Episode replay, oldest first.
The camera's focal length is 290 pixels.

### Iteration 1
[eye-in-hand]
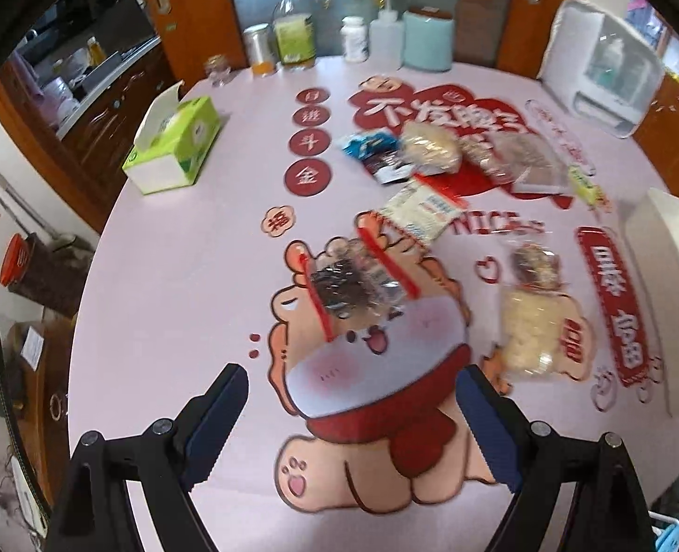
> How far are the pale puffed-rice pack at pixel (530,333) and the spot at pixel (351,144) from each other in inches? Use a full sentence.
The spot at pixel (351,144) lies at a distance from the pale puffed-rice pack at pixel (530,333) of about 10.3 inches.
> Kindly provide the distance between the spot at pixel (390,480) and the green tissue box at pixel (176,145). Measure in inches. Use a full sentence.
The actual distance between the spot at pixel (390,480) and the green tissue box at pixel (176,145) is close to 15.3 inches.

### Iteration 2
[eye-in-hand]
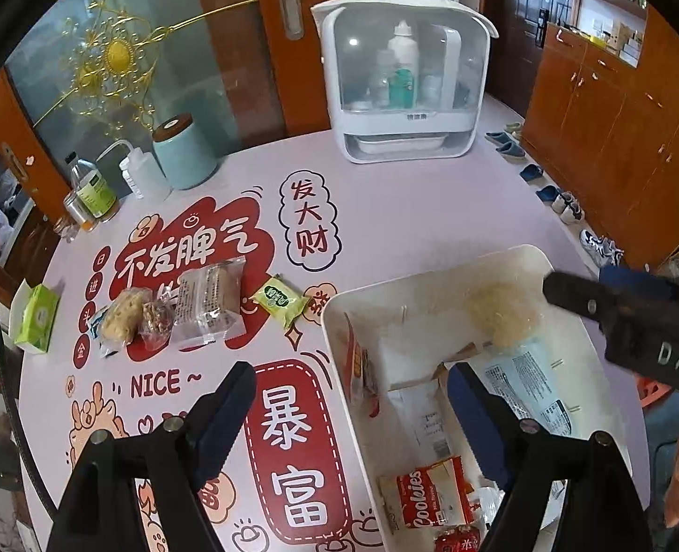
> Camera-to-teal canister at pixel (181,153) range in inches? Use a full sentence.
The camera's distance to the teal canister at pixel (181,153) comes out to 17.1 inches.
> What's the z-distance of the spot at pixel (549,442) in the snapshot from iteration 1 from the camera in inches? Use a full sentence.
As far as I can tell, the spot at pixel (549,442) in the snapshot from iteration 1 is 2.2 inches from the camera.
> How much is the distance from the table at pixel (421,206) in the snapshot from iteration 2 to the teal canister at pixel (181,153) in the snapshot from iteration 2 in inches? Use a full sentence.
Going straight from the table at pixel (421,206) in the snapshot from iteration 2 to the teal canister at pixel (181,153) in the snapshot from iteration 2 covers 16.8 inches.

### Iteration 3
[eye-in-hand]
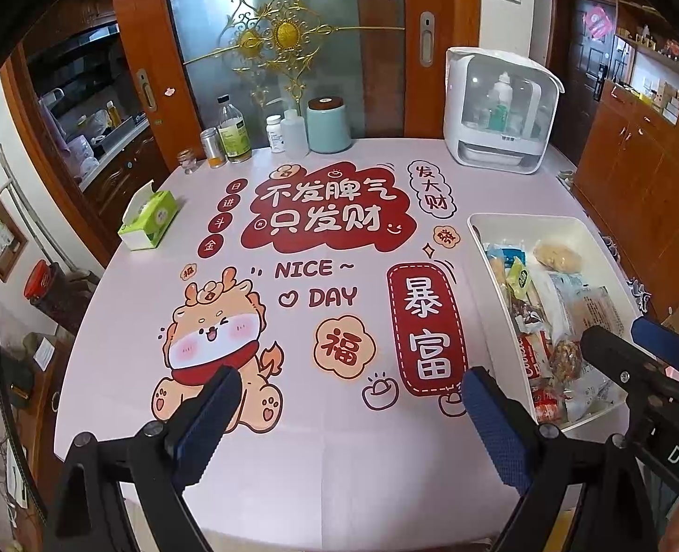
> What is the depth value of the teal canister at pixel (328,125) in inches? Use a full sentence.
As far as I can tell, the teal canister at pixel (328,125) is 24.3 inches from the camera.
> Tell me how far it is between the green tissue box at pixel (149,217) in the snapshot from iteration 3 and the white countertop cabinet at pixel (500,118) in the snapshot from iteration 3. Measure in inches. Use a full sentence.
The segment joining the green tissue box at pixel (149,217) in the snapshot from iteration 3 and the white countertop cabinet at pixel (500,118) in the snapshot from iteration 3 has a length of 31.3 inches.
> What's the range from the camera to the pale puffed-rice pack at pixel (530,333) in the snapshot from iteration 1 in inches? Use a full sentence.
The range from the camera to the pale puffed-rice pack at pixel (530,333) in the snapshot from iteration 1 is 7.5 inches.
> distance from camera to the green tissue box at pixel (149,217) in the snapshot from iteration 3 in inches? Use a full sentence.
The estimated depth of the green tissue box at pixel (149,217) in the snapshot from iteration 3 from the camera is 19.5 inches.
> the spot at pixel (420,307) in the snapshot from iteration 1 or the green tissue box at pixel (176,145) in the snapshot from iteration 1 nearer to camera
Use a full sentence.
Comparing the spot at pixel (420,307) in the snapshot from iteration 1 and the green tissue box at pixel (176,145) in the snapshot from iteration 1, the smaller distance from the camera belongs to the spot at pixel (420,307) in the snapshot from iteration 1.
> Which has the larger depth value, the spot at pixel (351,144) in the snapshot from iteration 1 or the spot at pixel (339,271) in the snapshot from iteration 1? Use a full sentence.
Comparing the spot at pixel (339,271) in the snapshot from iteration 1 and the spot at pixel (351,144) in the snapshot from iteration 1, the more distant object is the spot at pixel (351,144) in the snapshot from iteration 1.
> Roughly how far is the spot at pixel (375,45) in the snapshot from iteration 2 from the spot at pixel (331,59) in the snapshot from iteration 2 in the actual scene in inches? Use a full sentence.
Measured point to point, the spot at pixel (375,45) in the snapshot from iteration 2 and the spot at pixel (331,59) in the snapshot from iteration 2 are 2.9 inches apart.
